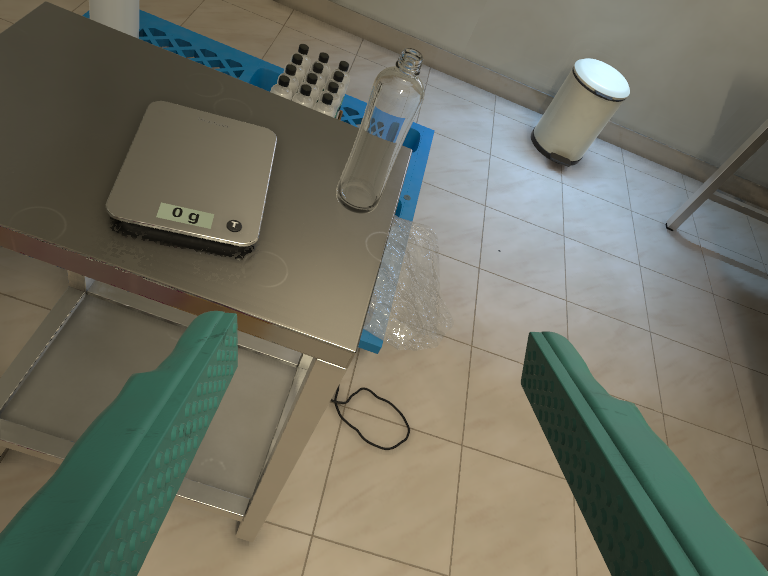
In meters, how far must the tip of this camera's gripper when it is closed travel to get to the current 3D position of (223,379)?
0.044

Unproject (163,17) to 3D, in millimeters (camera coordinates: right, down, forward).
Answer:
(-854, -1048, 2285)

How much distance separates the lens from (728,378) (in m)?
2.063

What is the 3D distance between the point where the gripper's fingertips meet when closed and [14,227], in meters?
0.602

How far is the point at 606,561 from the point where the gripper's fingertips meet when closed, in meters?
0.080

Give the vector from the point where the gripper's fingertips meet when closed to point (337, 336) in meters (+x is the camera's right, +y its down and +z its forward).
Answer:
(-0.052, 0.038, 0.499)

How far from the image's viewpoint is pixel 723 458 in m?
1.830

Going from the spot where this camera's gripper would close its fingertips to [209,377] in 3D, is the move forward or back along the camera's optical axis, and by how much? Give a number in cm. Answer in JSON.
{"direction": "back", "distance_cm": 3.2}

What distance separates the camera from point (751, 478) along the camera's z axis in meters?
1.817

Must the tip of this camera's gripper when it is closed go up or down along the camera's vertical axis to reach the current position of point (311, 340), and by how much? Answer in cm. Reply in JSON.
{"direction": "down", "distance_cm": 4.2}

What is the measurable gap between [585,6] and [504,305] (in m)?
1.356

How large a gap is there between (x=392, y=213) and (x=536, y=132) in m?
1.952

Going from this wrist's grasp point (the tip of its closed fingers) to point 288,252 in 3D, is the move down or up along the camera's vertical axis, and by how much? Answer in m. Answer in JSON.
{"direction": "up", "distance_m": 0.060}

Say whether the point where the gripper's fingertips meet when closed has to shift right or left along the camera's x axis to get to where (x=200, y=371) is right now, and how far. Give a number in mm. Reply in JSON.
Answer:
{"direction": "left", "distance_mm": 40}

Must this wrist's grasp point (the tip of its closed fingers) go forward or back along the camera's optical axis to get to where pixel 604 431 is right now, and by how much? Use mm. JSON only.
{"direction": "back", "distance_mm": 49}

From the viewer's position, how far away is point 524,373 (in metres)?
0.165

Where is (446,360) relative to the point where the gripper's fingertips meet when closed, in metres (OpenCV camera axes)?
(0.182, 0.194, 1.550)

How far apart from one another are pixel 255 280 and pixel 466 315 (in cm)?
124.4

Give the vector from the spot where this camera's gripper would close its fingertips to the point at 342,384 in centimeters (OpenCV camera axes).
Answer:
(-10.9, 23.8, 139.2)

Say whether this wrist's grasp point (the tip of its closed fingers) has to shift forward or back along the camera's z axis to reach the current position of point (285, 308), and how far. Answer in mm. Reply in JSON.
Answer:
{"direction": "forward", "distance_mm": 500}
